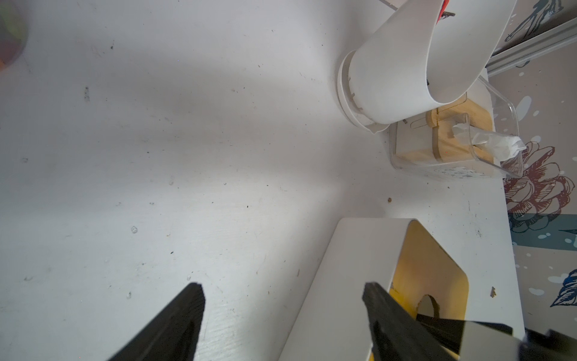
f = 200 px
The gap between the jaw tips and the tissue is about 31.0 centimetres.
